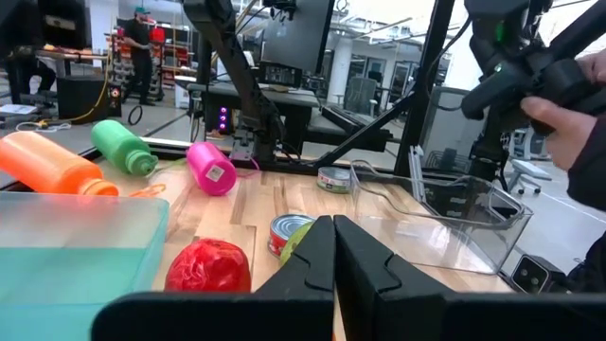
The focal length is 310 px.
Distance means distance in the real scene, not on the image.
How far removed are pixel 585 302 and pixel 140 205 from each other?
0.413 meters

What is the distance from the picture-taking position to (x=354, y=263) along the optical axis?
0.246ft

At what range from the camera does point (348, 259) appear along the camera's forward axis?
3.13 inches

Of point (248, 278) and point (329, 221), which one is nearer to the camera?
point (329, 221)

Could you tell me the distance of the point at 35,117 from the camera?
11.372 ft

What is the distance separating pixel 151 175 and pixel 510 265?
0.657 metres

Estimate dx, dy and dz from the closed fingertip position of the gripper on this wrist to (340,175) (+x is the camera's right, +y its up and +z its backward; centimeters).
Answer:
(7.1, 1.5, -61.5)

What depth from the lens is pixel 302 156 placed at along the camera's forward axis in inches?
35.39

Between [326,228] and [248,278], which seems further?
[248,278]

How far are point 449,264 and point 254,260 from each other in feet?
0.938

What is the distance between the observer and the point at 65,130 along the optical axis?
3414 millimetres

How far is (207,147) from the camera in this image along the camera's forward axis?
24.25 inches

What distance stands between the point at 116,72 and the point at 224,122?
12.366 feet

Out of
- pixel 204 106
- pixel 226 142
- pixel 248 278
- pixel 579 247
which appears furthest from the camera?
pixel 579 247

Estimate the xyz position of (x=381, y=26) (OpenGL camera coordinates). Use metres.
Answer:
(1.056, 2.058, -4.273)

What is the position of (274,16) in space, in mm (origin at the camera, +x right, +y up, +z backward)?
(-129, 640, -1242)

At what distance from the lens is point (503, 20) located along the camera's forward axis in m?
0.346

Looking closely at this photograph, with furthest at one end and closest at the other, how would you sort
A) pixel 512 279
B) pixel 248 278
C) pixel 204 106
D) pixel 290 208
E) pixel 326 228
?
1. pixel 204 106
2. pixel 290 208
3. pixel 512 279
4. pixel 248 278
5. pixel 326 228

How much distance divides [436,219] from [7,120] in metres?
4.399

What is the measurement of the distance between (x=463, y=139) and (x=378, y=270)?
2279 mm

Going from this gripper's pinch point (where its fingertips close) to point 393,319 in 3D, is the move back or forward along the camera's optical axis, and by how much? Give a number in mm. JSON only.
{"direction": "back", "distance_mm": 56}

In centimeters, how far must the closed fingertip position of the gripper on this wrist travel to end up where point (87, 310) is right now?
29.9

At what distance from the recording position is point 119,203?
0.367 metres

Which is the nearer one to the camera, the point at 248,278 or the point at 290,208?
the point at 248,278

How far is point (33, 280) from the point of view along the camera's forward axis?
31.4cm

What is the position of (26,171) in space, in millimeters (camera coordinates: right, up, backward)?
(-405, 3, -439)

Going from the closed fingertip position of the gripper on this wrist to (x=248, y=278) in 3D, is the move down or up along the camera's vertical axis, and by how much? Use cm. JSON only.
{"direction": "down", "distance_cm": 8.1}
